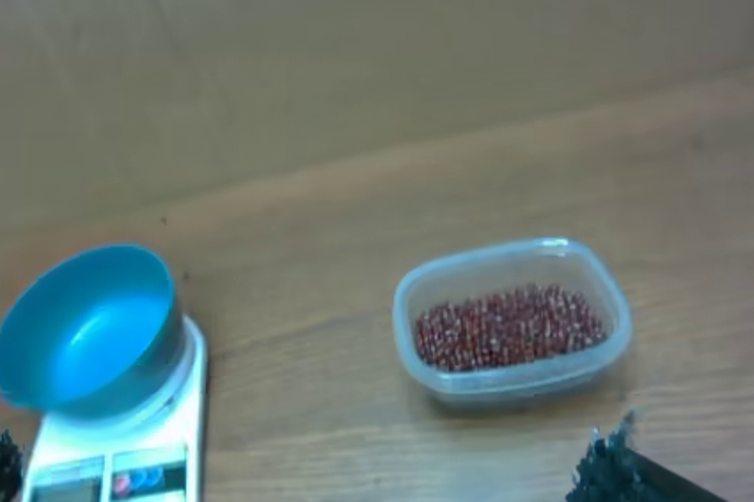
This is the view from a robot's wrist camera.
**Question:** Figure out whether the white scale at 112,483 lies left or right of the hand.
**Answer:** Left

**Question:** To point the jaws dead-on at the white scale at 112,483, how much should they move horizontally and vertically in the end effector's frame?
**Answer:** Left: 6.1 inches / down: 11.4 inches

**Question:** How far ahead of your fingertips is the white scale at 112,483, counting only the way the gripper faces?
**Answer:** 10.8 inches

